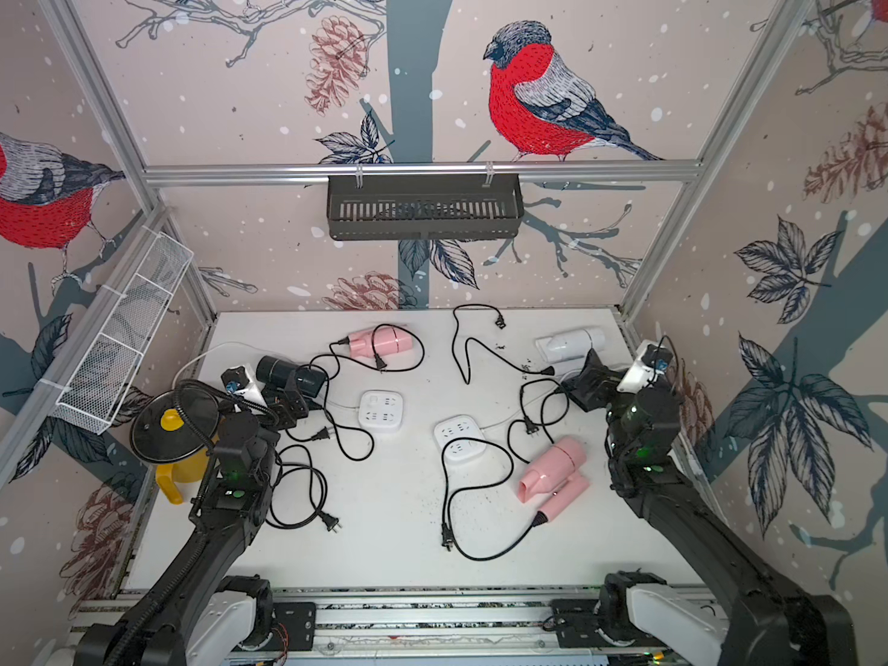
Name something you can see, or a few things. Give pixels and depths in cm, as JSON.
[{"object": "white wire basket", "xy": [92, 397], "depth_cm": 73.2}]
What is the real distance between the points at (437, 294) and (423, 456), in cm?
48.4
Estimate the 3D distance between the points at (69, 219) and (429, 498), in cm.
84.4
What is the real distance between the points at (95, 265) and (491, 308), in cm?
94.3
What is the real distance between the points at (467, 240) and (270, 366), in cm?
57.8
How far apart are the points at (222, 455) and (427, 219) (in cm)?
72.6
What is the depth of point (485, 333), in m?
1.198
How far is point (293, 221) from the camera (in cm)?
107.3
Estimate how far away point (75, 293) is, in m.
0.793
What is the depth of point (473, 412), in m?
1.009
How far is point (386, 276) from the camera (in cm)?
119.6
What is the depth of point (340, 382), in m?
1.078
